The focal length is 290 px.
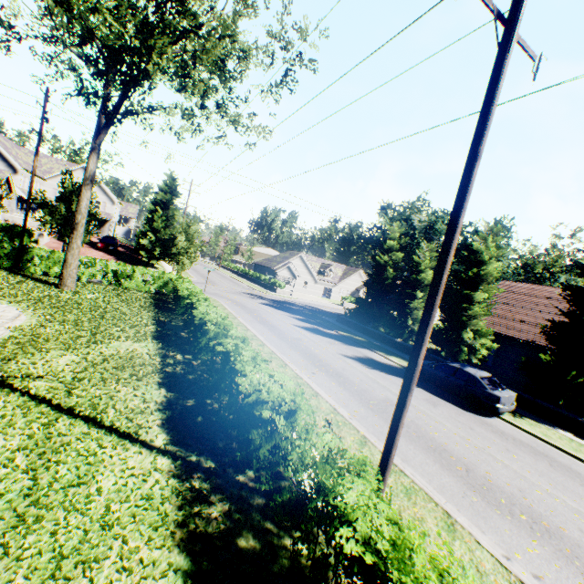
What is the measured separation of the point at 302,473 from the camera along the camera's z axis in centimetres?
485

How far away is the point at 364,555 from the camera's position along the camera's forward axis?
3166 mm

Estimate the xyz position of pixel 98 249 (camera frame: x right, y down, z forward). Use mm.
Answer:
(-24197, -5295, 36438)

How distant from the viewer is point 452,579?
10.5 feet

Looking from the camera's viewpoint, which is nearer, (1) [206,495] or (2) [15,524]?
(2) [15,524]

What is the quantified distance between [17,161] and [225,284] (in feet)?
99.6

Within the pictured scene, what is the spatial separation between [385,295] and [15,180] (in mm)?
47282

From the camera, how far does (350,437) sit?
8336 millimetres

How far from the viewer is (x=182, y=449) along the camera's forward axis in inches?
251

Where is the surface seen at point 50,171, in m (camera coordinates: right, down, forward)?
(-39.18, -19.63, 47.41)

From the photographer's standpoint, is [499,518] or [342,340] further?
[342,340]

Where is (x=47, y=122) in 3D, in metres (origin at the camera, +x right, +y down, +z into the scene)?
(-16.58, -11.49, 19.83)

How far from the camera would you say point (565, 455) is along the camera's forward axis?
11094mm

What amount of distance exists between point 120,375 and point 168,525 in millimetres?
5429

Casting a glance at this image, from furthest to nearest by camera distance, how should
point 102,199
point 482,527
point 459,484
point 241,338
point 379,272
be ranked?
point 102,199 > point 379,272 > point 241,338 > point 459,484 > point 482,527

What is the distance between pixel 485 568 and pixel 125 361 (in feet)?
33.8

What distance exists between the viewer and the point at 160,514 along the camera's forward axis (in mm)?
4723

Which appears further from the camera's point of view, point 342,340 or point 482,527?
point 342,340

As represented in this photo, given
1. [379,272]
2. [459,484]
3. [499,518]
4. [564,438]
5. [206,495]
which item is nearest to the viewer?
[206,495]

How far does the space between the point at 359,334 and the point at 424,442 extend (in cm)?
1684

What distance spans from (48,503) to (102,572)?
149cm

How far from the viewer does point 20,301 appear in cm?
1295

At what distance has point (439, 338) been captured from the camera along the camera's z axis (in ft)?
66.7
